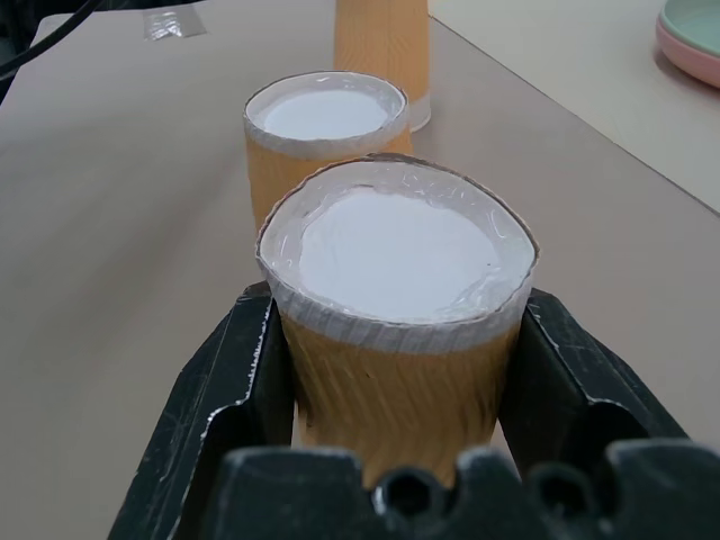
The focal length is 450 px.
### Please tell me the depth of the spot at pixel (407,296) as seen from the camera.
Approximately 7.1 centimeters

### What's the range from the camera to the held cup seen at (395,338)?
Approximately 6.4 centimeters

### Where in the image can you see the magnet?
Not visible

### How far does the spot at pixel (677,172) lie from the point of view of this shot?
Approximately 25.6 centimeters

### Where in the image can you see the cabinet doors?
Not visible

